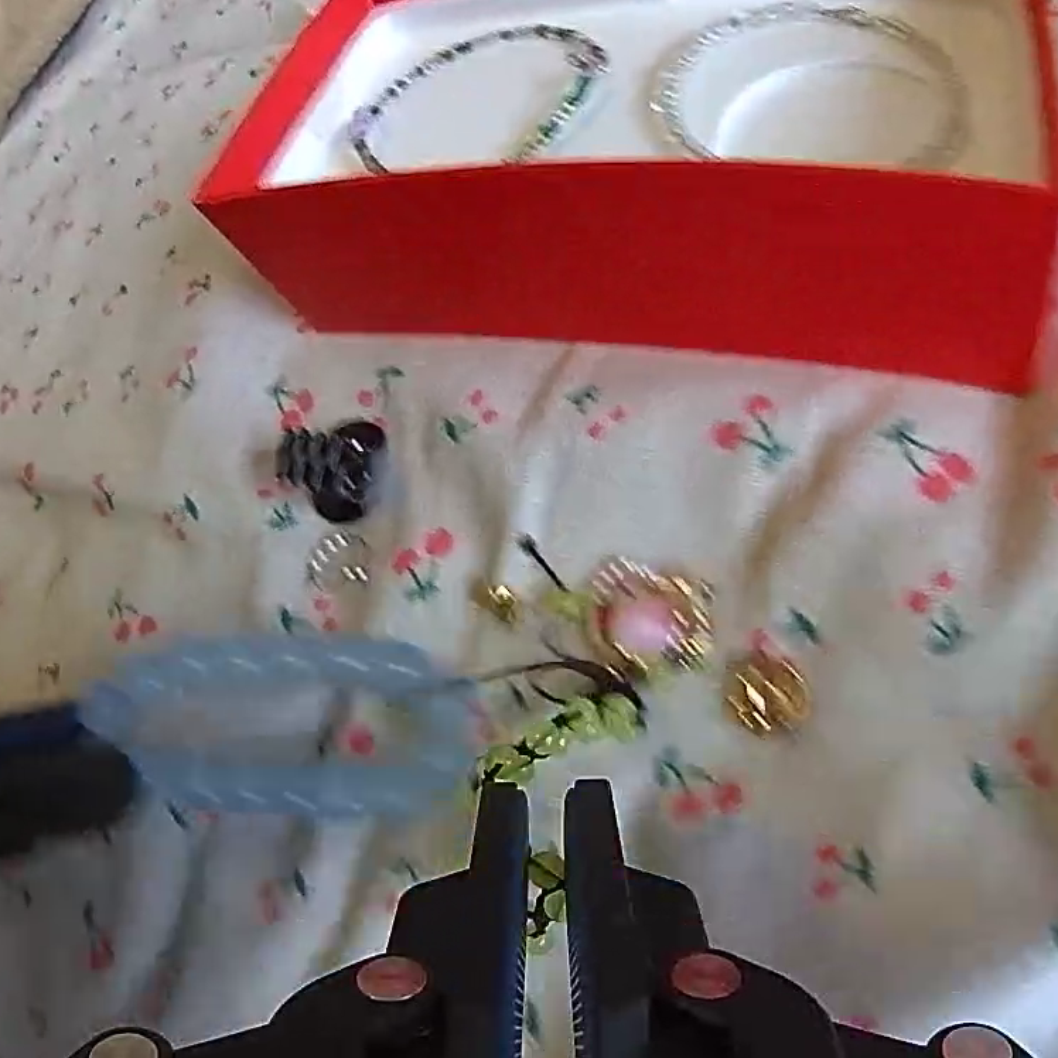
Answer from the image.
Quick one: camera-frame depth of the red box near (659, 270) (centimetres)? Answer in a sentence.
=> The red box near (659, 270) appears at a camera distance of 15.3 centimetres.
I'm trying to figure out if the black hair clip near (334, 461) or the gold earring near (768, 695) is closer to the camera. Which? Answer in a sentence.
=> Measured from the camera, the closer of the black hair clip near (334, 461) and the gold earring near (768, 695) is the gold earring.
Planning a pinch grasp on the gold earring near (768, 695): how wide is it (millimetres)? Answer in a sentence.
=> The true width of the gold earring near (768, 695) is 16 millimetres.
